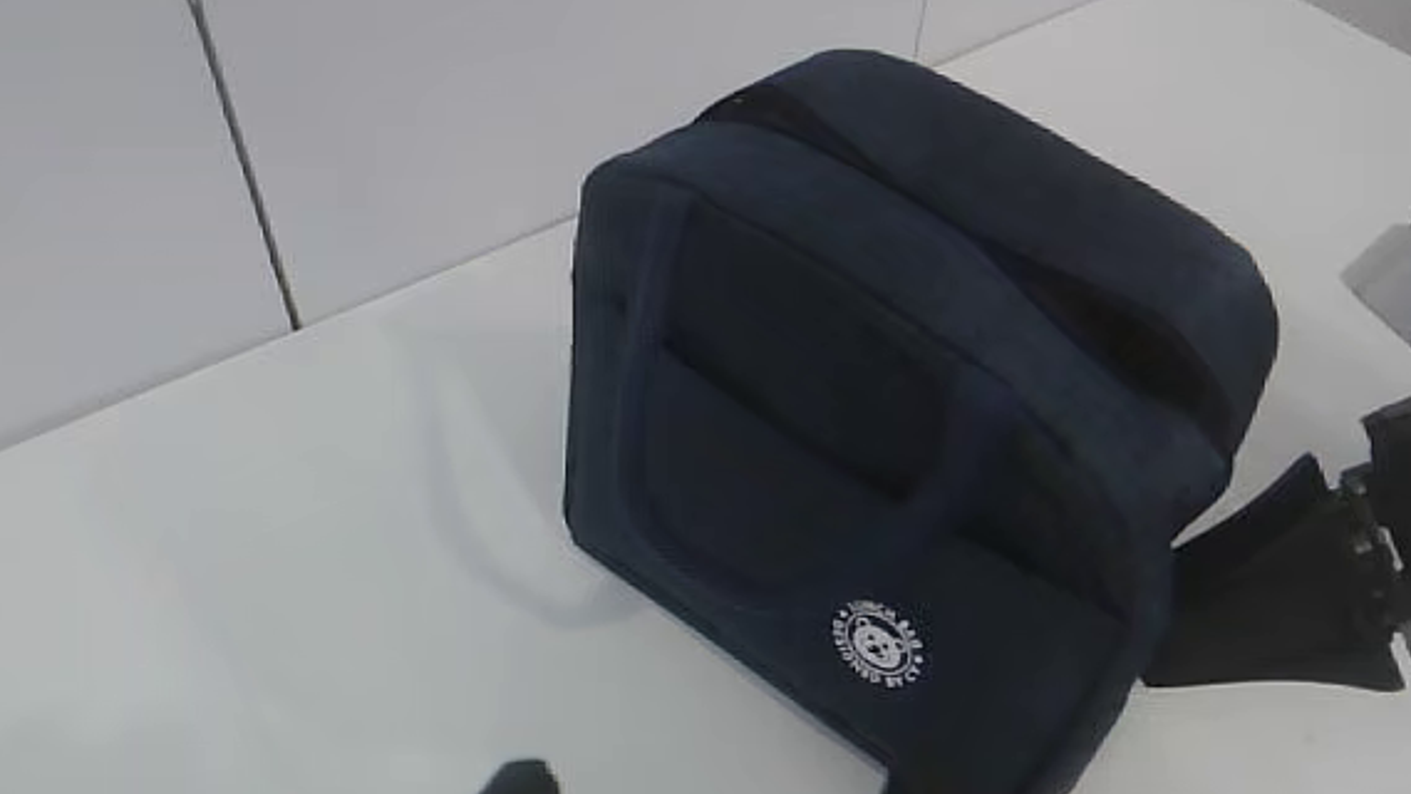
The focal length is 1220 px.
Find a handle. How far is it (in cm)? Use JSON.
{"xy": [950, 490], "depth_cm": 34.8}
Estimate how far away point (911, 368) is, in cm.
33.4
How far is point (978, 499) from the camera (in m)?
0.344
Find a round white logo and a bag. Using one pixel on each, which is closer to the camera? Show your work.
Round white logo: at (879, 643), depth ≈ 41.1 cm
Bag: at (918, 375), depth ≈ 33.4 cm
Depths: 33.4 < 41.1
Closer to the camera: bag
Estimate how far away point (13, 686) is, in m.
0.472
